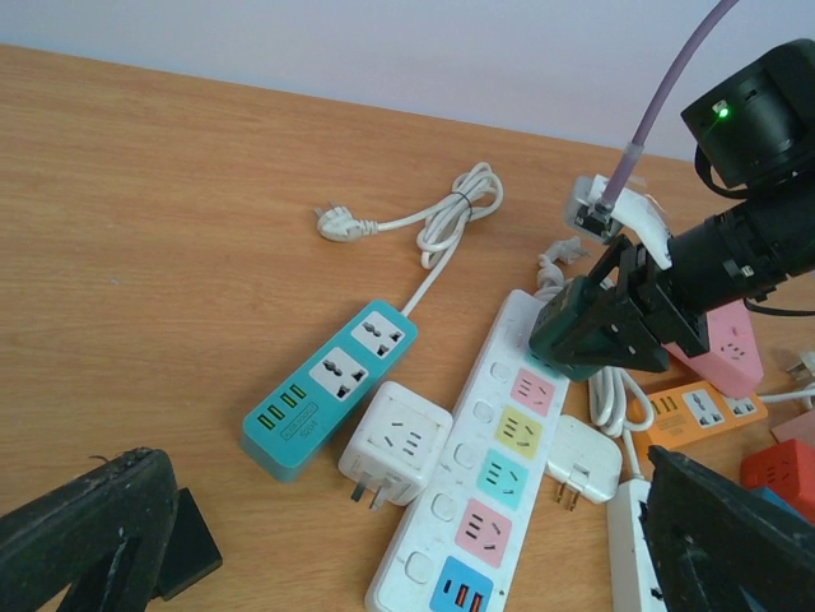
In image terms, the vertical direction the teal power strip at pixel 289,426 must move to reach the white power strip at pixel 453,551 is down.
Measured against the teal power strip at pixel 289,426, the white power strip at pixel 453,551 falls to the right in the image.
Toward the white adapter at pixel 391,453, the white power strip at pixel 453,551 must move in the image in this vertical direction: up.
